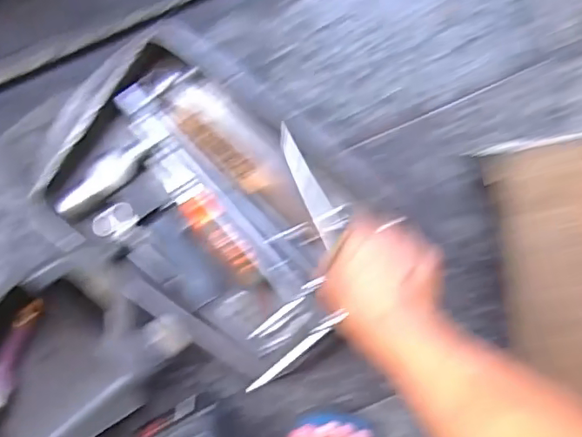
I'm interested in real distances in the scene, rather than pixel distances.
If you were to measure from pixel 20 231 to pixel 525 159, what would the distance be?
539 millimetres

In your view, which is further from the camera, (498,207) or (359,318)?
(498,207)

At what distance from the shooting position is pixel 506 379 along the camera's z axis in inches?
13.28

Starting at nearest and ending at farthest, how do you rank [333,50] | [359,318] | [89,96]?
[359,318] → [89,96] → [333,50]

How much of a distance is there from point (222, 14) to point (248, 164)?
0.169 metres

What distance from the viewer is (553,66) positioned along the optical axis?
0.649 m

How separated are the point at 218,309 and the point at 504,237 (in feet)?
1.034

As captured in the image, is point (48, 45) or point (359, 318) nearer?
point (359, 318)

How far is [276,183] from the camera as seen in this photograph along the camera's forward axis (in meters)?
0.613

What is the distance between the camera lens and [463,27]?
2.060ft

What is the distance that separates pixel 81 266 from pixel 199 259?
123 mm

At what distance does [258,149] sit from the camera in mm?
608

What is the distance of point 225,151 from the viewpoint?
599mm

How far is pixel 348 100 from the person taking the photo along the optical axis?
0.629m

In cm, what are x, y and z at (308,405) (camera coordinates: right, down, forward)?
(2.1, 22.4, 68.3)

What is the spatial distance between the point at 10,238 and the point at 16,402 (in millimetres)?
191

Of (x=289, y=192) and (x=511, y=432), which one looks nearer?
(x=511, y=432)

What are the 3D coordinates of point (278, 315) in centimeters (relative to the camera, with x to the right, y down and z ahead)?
(-1.4, 11.1, 65.2)

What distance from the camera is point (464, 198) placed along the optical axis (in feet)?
2.158

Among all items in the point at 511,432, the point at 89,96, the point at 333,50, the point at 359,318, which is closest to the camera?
the point at 511,432

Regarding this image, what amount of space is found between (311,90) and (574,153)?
26.8 centimetres

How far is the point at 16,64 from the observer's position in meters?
0.608

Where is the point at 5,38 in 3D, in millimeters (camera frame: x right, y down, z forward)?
(-312, -196, 606)
